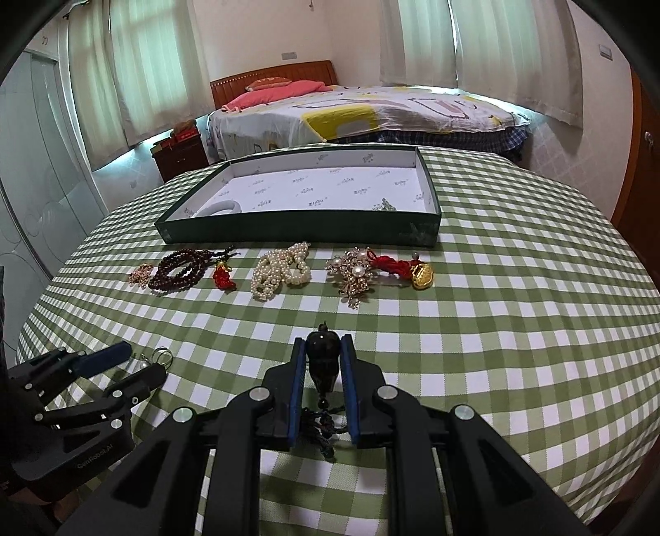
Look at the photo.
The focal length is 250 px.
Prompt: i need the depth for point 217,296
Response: The distance from the camera to point 217,296 comes out to 8.1 inches.

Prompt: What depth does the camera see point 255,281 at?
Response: From where the picture was taken, point 255,281 is about 7.9 inches away.

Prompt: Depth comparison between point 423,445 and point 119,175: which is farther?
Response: Of point 423,445 and point 119,175, the one with the larger depth is point 119,175.

